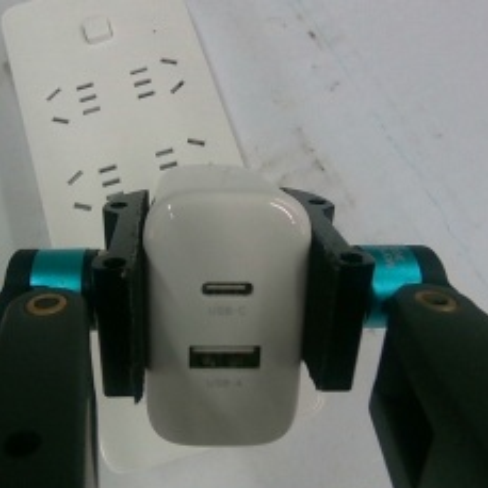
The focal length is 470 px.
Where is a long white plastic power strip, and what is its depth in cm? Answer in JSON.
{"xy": [122, 109], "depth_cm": 20.3}
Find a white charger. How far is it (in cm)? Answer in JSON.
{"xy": [229, 229], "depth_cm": 9.1}
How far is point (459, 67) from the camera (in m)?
0.23
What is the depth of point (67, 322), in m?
0.07
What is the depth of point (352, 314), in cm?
8.4
